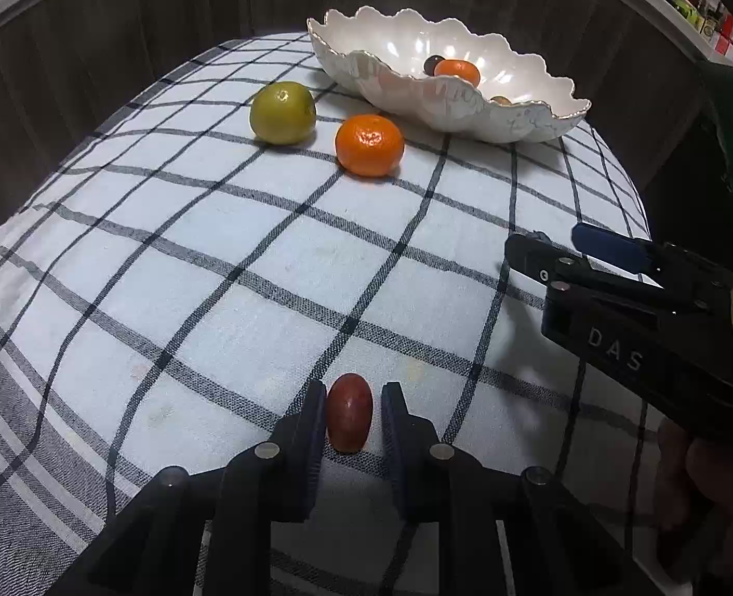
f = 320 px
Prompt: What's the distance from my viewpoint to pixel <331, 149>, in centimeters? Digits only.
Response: 21.0

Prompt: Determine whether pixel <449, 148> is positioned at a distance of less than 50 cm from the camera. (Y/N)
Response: Y

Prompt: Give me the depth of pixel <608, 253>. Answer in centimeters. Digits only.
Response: 14.6

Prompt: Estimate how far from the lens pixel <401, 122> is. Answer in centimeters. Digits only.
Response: 24.0

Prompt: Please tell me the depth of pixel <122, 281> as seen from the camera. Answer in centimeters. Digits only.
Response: 13.7

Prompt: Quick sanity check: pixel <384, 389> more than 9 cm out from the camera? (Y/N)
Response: Y

